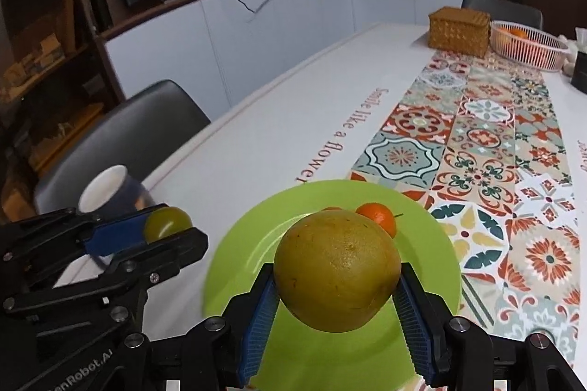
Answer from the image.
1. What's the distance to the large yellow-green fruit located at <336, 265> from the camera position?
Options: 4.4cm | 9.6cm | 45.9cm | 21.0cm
9.6cm
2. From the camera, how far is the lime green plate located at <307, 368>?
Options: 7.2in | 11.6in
7.2in
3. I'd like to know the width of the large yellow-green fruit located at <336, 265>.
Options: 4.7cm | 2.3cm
4.7cm
